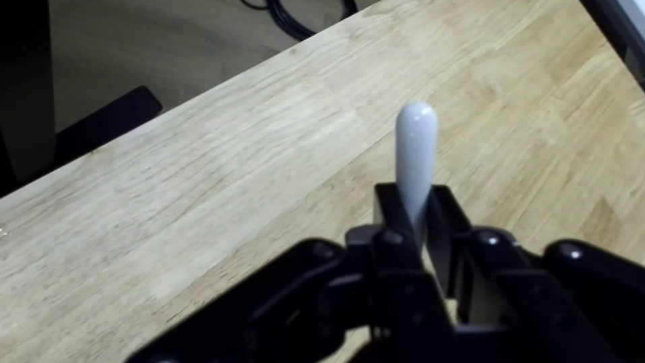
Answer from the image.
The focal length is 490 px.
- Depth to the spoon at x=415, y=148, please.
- 6.2 in
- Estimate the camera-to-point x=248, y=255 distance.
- 17.6 in
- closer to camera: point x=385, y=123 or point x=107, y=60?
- Point x=385, y=123
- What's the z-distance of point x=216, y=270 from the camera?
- 16.9 in
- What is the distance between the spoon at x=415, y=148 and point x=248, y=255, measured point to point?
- 12.4 in
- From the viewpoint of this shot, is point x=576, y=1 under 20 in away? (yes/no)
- No
